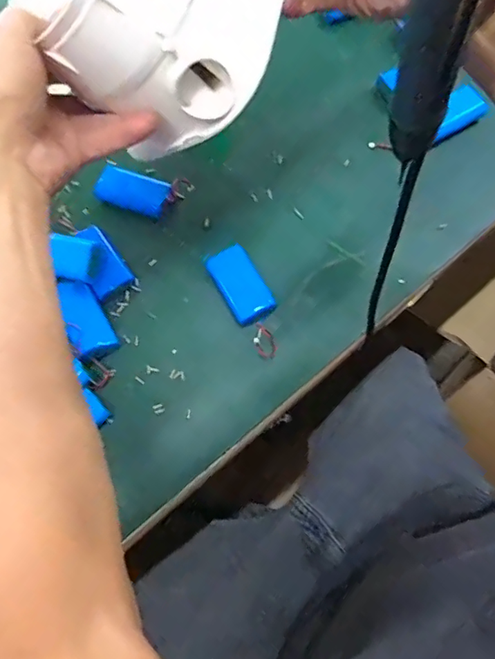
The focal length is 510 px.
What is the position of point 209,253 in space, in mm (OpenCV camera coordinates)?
(-35, -72, 483)

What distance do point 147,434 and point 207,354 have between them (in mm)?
86

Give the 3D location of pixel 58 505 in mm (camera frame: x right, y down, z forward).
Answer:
(-85, 79, 230)

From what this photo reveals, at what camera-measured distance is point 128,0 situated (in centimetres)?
27.8

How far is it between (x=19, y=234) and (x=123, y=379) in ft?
0.669

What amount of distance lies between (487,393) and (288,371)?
46.9 cm

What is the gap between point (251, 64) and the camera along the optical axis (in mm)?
301

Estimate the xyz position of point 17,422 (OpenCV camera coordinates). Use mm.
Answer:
(-104, 42, 232)

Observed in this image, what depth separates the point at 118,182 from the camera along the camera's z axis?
19.16 inches

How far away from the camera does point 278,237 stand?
1.600ft

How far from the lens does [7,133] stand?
24.8cm

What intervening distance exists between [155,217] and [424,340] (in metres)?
0.506

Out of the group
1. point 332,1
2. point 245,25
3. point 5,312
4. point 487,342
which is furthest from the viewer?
point 487,342

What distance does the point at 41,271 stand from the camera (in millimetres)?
265

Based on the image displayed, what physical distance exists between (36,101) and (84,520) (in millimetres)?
212

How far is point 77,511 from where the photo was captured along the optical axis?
0.777 ft

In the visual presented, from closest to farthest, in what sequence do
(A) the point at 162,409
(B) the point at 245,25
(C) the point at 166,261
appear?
1. (B) the point at 245,25
2. (A) the point at 162,409
3. (C) the point at 166,261

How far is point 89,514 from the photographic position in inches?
9.53

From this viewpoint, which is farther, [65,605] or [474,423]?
[474,423]

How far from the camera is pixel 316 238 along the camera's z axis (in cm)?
48.6

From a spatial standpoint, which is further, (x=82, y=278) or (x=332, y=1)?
(x=82, y=278)

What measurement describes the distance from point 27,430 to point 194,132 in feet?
0.646

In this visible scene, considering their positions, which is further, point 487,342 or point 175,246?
point 487,342
